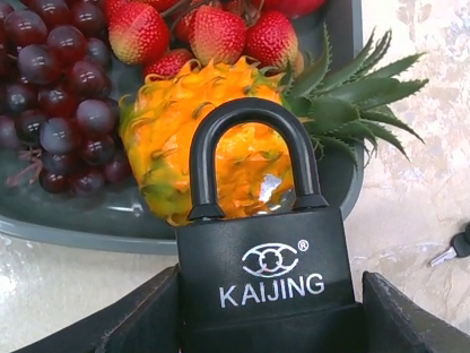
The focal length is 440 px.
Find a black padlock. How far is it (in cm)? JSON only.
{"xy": [270, 309], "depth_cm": 12.9}
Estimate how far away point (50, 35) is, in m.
0.241
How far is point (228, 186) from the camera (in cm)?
24.4
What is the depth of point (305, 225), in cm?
13.5
